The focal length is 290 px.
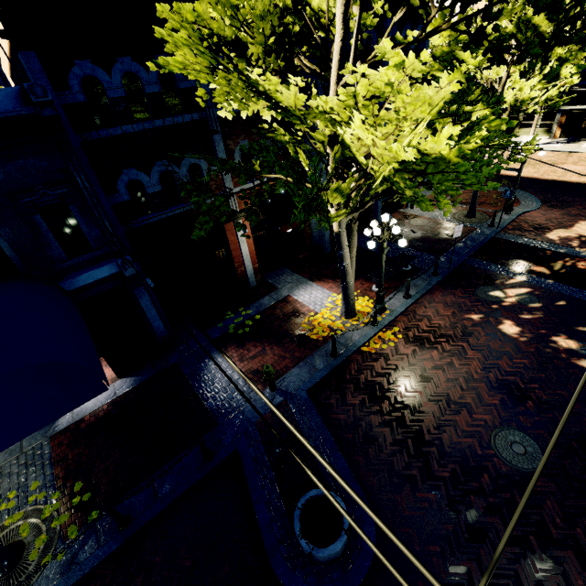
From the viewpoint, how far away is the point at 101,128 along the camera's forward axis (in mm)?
7934

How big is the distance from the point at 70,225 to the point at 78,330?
3129mm

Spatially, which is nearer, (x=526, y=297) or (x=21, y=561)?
(x=21, y=561)

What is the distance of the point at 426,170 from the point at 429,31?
2.07m

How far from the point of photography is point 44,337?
5.18 meters

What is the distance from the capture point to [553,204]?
16.4 metres

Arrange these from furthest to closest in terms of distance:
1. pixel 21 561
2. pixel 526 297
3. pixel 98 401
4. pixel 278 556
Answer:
1. pixel 526 297
2. pixel 98 401
3. pixel 21 561
4. pixel 278 556

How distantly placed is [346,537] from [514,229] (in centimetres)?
1574

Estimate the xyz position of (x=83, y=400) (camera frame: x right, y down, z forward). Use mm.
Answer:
(-3743, 1925, 5242)

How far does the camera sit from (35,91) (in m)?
5.57

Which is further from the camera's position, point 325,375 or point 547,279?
point 547,279

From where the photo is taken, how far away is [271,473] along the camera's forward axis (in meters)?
6.71

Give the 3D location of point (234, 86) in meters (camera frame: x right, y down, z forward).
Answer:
(-0.95, -3.38, 4.80)

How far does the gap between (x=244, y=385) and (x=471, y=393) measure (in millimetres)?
6292

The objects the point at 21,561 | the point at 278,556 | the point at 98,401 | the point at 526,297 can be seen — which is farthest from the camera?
the point at 526,297

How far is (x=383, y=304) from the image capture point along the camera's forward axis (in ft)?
33.0

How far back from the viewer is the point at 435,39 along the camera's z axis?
4.99 meters

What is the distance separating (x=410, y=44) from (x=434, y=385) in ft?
25.4

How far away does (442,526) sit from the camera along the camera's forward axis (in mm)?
5707

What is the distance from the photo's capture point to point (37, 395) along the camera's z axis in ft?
15.5

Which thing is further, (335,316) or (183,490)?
(335,316)

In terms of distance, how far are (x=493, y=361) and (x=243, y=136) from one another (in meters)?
10.9

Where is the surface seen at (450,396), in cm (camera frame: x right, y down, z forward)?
(425, 277, 788)
